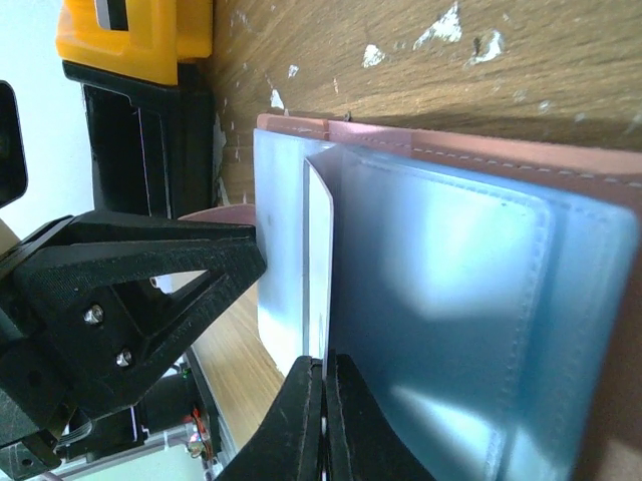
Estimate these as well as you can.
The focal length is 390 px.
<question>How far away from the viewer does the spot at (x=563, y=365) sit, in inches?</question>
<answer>2.3 in.</answer>
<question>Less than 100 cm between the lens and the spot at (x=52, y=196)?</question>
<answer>Yes.</answer>
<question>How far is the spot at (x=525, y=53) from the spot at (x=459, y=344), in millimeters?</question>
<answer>51 mm.</answer>
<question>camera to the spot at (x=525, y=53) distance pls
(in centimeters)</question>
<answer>6.2 cm.</answer>
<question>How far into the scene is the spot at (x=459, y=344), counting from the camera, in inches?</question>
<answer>2.9 in.</answer>
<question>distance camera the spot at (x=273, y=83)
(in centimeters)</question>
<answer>15.6 cm.</answer>
